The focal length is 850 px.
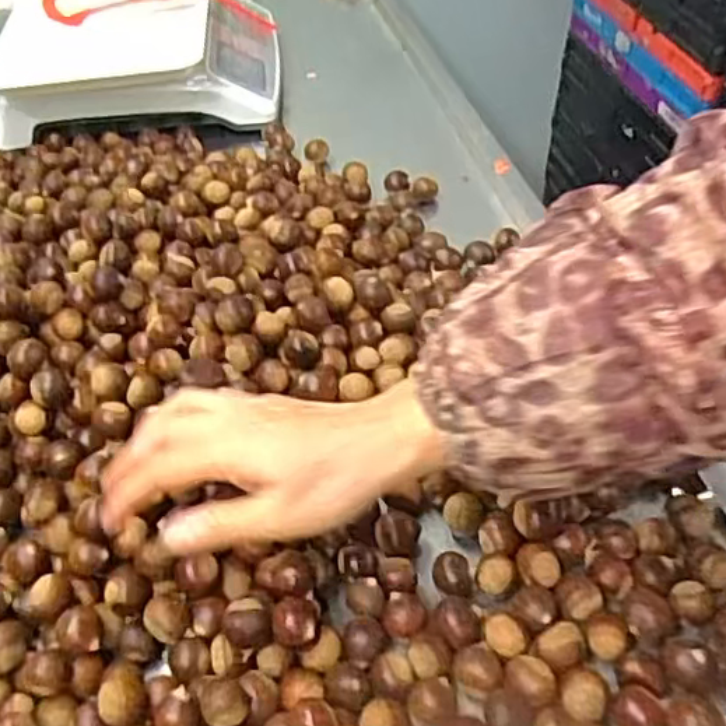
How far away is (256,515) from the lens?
0.398 meters

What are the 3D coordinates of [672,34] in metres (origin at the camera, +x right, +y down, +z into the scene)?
(0.386, -0.416, 1.083)

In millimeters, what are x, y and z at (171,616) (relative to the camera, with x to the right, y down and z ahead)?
(-99, 128, 442)

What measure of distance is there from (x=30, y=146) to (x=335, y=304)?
1.306ft

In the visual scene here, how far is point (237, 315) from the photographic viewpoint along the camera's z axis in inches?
21.23

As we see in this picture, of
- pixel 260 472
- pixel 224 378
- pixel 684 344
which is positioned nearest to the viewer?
pixel 684 344

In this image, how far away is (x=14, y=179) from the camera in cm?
71.5

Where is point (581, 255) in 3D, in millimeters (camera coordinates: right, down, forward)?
(95, -49, 386)

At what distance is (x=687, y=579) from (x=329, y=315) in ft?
0.821

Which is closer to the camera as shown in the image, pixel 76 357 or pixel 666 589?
pixel 666 589

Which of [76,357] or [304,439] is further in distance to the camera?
[76,357]

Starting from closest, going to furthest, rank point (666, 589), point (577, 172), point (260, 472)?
point (260, 472)
point (666, 589)
point (577, 172)

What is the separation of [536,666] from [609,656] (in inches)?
1.42

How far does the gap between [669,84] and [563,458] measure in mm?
943

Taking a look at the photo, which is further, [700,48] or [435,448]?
[700,48]

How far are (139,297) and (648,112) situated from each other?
0.953 m

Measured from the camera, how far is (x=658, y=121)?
123.9 centimetres

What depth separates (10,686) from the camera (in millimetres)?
428

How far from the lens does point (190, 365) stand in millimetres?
520

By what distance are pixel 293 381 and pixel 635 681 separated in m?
0.236

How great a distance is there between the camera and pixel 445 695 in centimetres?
42.8

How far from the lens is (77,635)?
16.81 inches

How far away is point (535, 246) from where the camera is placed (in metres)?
0.401
